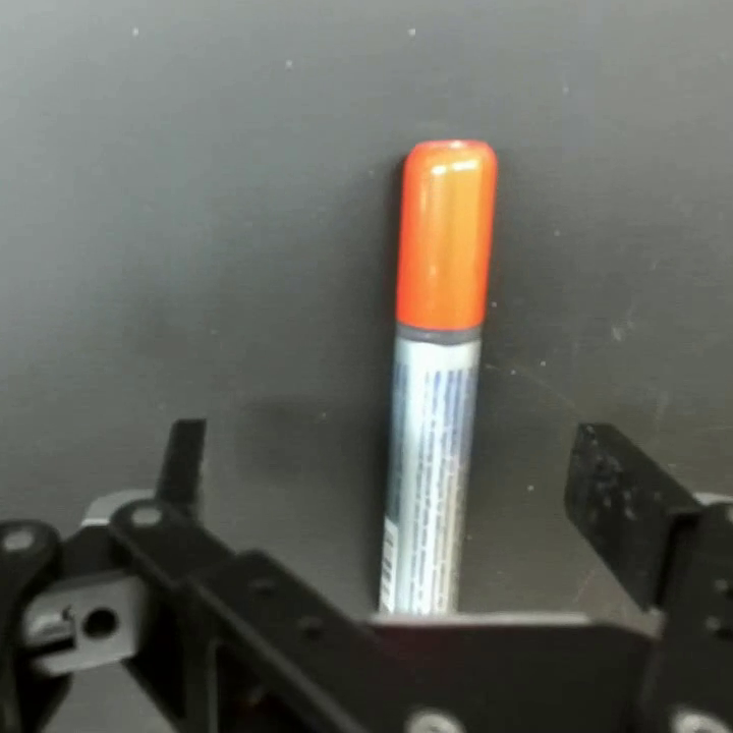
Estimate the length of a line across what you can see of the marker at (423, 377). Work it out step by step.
Physical size ≈ 1.8 cm
Edges: (392, 376), (477, 380)
Size in pixels = √((477 - 392)² + (380 - 376)²) = 85 px
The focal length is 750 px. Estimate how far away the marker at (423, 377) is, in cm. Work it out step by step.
Distance from the camera = focal length · physical size / size in pixels = 750 · 1.8 / 85 = 15.9 cm
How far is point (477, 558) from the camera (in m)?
0.193
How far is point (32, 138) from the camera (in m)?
0.155
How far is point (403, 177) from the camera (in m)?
0.158
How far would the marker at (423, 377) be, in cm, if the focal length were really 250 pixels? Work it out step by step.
Distance from the camera = focal length · physical size / size in pixels = 250 · 1.8 / 85 = 5.3 cm
